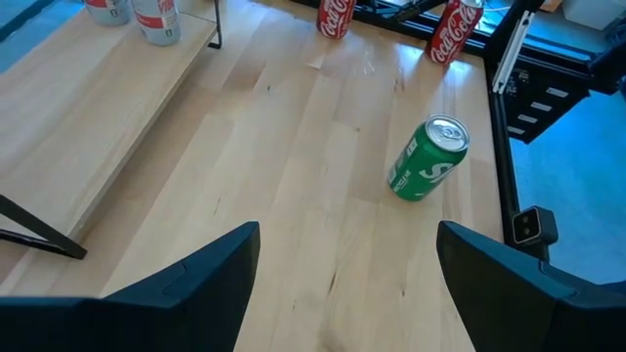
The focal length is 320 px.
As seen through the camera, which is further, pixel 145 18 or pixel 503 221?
pixel 503 221

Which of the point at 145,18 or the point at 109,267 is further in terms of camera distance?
the point at 145,18

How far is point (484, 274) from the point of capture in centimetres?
7.9

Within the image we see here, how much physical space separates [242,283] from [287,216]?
12.85 inches

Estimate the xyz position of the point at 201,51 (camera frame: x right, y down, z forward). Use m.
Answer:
(-0.181, -0.203, 0.500)

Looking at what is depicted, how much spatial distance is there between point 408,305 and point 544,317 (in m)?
0.348

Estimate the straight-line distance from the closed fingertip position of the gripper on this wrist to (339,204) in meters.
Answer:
0.327

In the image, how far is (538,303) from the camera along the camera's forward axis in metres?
0.062

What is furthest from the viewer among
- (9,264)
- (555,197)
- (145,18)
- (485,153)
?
(555,197)

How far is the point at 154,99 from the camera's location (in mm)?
423

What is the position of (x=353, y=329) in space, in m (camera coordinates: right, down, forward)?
(0.042, 0.169, 0.355)

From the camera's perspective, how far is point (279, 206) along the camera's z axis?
0.419m

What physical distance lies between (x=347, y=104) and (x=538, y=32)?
10.128ft

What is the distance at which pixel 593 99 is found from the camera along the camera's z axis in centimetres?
226.5

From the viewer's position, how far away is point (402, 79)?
603 mm

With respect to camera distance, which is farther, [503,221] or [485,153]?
[485,153]

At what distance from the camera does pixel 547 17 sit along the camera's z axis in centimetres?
289.6

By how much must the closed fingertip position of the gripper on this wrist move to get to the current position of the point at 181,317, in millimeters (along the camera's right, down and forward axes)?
(-35, 7, -51)

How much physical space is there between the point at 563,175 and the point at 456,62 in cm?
162.4

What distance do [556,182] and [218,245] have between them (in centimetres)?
217.5

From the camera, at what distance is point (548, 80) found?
27.22 inches

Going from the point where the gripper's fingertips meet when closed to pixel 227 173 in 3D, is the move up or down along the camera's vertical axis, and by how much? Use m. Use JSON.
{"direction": "up", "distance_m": 0.027}

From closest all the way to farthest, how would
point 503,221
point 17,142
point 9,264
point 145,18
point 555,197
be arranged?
point 9,264, point 17,142, point 145,18, point 503,221, point 555,197

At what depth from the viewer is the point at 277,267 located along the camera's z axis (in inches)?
14.85

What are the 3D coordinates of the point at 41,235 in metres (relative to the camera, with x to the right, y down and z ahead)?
(-0.250, 0.051, 0.285)

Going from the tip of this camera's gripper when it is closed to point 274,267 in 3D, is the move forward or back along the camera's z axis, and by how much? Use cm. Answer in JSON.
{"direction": "forward", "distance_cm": 26.7}

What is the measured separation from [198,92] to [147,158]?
14.0cm
